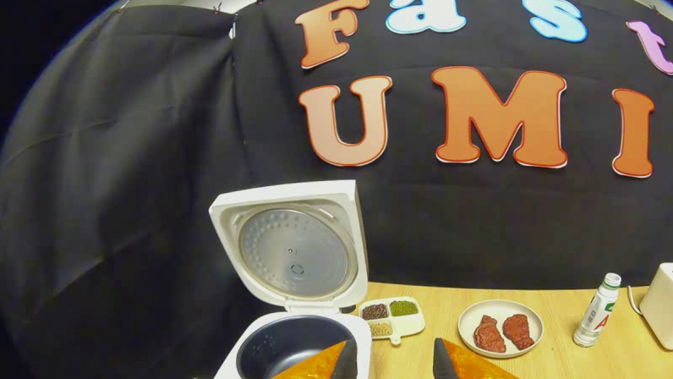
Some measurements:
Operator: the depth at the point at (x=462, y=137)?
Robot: Around 0.618 meters.
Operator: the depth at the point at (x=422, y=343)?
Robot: Around 0.459 meters.
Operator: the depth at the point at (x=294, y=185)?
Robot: Around 0.379 meters.
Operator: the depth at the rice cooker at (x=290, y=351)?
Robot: Around 0.422 meters.
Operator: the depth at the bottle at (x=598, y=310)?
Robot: Around 0.273 meters.
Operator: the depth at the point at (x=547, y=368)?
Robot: Around 0.276 meters.
